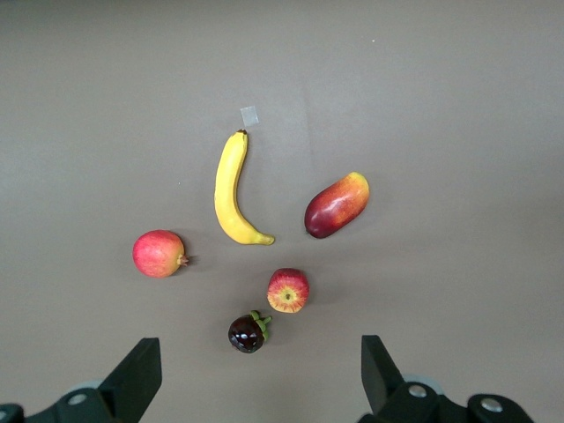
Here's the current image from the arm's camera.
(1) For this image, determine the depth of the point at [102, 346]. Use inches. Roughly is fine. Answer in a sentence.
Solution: The estimated depth of the point at [102, 346] from the camera is 24 in.
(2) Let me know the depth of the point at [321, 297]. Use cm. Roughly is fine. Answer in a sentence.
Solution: The point at [321, 297] has a depth from the camera of 59 cm.
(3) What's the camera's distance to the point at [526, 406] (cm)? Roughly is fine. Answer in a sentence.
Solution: From the viewpoint of this photo, the point at [526, 406] is 60 cm away.
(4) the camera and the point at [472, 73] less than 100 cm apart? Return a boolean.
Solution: True
